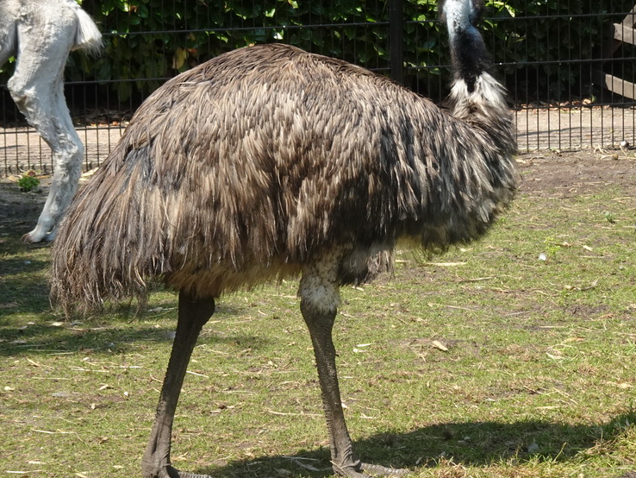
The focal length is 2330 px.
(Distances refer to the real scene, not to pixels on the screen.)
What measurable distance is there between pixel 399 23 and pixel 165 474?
13.1 m

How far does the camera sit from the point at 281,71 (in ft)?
26.5

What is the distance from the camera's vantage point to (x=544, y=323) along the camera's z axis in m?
12.0

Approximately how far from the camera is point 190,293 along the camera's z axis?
8.11m

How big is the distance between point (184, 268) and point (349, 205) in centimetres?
59

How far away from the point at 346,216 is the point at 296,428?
5.94 ft

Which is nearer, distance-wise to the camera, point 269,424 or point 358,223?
point 358,223

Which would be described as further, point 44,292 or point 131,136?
point 44,292

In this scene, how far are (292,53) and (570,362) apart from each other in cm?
286

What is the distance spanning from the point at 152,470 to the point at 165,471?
1.8 inches

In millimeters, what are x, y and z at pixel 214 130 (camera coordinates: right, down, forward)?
(-344, -358, 7694)

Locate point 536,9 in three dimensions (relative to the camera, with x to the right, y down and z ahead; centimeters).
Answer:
(219, -229, 2332)

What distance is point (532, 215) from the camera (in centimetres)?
1661

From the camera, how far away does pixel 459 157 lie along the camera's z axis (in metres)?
8.36

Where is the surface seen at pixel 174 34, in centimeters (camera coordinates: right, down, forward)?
(-139, -197, 2243)

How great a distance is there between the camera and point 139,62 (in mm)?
23068

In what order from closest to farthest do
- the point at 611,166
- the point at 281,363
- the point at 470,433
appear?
the point at 470,433
the point at 281,363
the point at 611,166

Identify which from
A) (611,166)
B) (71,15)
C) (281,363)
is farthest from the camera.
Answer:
(611,166)

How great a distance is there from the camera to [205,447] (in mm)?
9072

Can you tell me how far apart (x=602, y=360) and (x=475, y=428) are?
156 cm

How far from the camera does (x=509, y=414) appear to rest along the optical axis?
955cm

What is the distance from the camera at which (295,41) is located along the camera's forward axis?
2216 cm

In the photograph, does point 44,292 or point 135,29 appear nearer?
point 44,292
